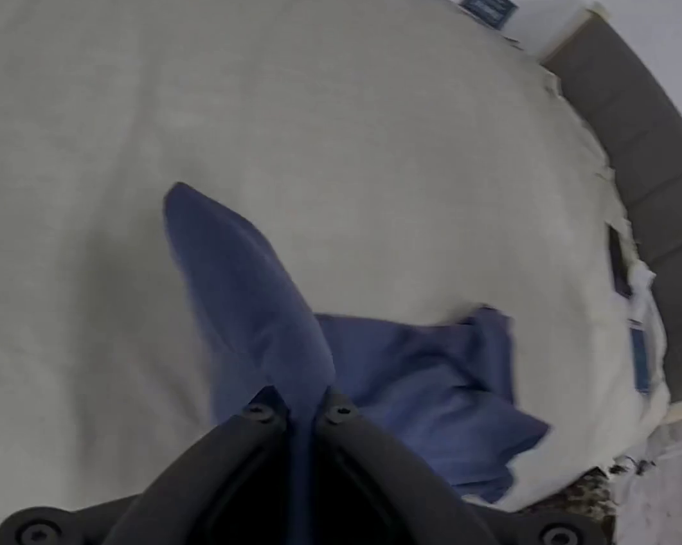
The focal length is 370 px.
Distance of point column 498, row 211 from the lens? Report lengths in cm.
48.2 centimetres
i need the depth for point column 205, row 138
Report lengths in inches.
11.5 inches
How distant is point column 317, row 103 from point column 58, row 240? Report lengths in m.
0.299 metres
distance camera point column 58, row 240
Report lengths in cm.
20.4 centimetres
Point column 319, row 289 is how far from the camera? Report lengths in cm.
30.2 centimetres
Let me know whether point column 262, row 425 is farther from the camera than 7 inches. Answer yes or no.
No
